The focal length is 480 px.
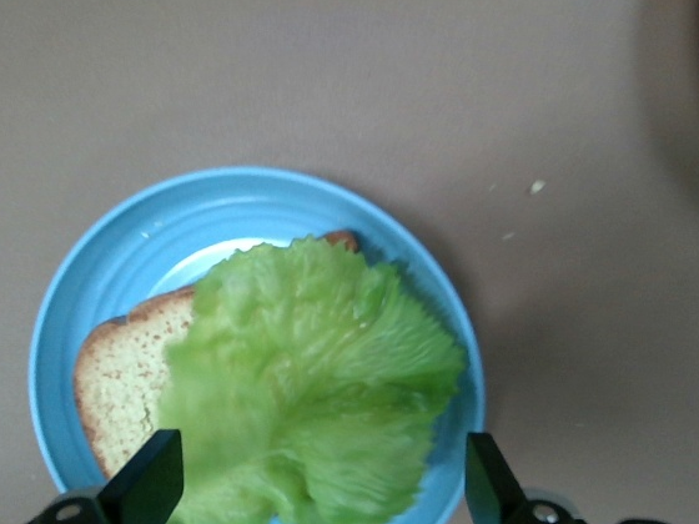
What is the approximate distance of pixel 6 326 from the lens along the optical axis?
0.245 m

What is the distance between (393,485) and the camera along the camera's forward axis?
180mm

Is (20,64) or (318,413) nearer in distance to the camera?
(318,413)

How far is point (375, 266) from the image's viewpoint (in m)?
0.190

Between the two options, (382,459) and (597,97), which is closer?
(382,459)

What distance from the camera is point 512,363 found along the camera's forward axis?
0.221 m

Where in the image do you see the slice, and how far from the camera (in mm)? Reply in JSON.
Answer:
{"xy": [125, 368], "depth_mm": 212}

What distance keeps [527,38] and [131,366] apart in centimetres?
22.3

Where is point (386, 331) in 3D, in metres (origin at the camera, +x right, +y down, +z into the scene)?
(0.014, 0.027, 0.185)

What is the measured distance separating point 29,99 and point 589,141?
259 mm

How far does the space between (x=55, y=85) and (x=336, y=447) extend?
209 mm

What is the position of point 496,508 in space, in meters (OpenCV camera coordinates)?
(0.036, 0.060, 0.115)

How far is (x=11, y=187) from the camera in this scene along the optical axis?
0.238m

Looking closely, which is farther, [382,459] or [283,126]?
[283,126]

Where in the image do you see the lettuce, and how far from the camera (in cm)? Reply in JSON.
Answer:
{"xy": [310, 379], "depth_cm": 18.3}

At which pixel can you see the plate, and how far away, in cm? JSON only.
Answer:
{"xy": [90, 272], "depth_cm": 21.8}

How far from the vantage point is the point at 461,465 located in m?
0.206

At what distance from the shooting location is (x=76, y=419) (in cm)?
22.3

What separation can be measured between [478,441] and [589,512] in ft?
0.438

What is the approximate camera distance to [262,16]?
217mm
